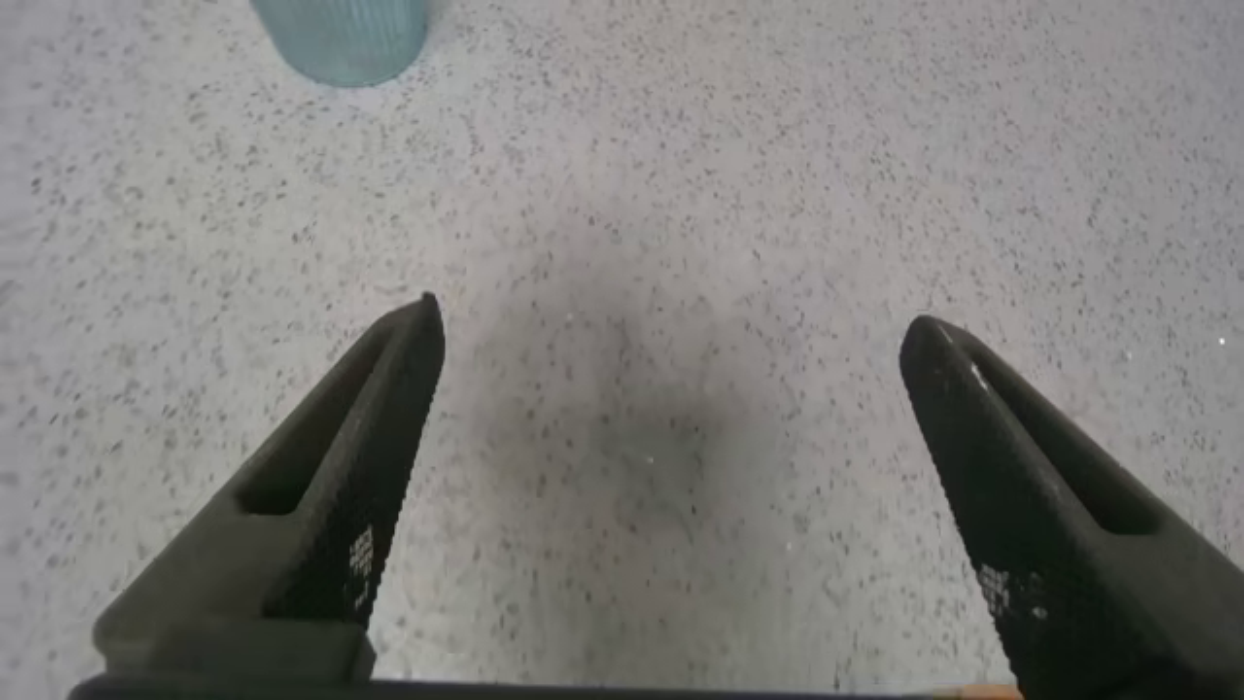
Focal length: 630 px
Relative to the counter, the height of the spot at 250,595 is 187 millimeters.
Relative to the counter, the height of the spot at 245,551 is 183 millimeters.
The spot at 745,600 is 0 millimeters above the counter.
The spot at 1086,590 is 194 millimeters above the counter.
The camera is 262 millimeters above the counter.
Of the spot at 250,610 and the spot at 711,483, the spot at 711,483 is lower.
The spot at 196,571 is 184 millimeters above the counter.
